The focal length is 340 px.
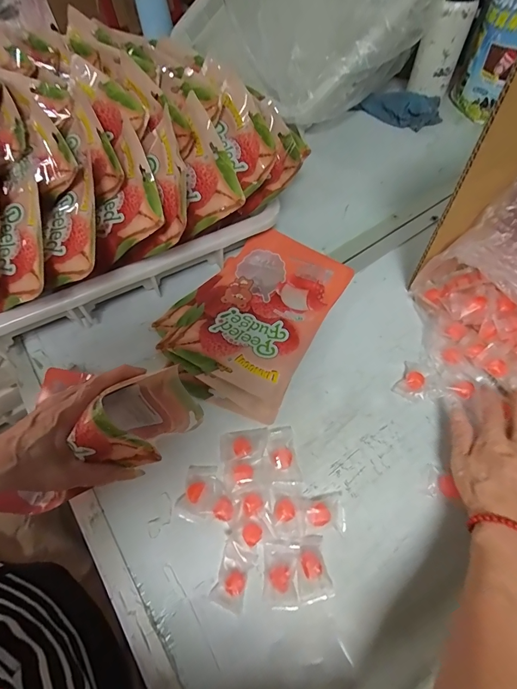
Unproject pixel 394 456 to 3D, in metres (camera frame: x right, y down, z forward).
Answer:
(0.151, 0.124, 0.382)

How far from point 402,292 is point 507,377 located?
165 mm

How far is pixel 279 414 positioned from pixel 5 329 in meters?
0.328

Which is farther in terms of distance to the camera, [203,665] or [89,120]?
[89,120]

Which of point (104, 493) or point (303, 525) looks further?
point (104, 493)

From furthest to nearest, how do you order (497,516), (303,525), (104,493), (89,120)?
(89,120) > (104,493) > (303,525) > (497,516)

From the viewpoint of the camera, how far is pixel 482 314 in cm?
41.5

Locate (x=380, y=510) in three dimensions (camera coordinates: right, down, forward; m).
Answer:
(0.126, 0.172, 0.358)

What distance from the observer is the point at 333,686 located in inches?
11.67

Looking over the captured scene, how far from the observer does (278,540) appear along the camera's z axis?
0.341m

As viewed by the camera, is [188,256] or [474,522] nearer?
[474,522]

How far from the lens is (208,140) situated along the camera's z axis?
1.363 ft

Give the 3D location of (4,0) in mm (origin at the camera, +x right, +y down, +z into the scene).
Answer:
(-731, -989, 993)

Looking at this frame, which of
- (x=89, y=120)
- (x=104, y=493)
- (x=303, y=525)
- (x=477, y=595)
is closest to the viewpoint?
(x=477, y=595)

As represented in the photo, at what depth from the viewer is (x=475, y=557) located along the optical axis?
10.92 inches

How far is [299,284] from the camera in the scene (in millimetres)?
486

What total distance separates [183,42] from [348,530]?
106.0 cm

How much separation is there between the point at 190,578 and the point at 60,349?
33.0 cm

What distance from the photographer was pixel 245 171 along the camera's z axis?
0.429m

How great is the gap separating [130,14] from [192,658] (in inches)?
55.40

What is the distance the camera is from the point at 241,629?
0.314 meters

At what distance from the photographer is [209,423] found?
408 mm

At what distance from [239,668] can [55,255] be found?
1.423 feet
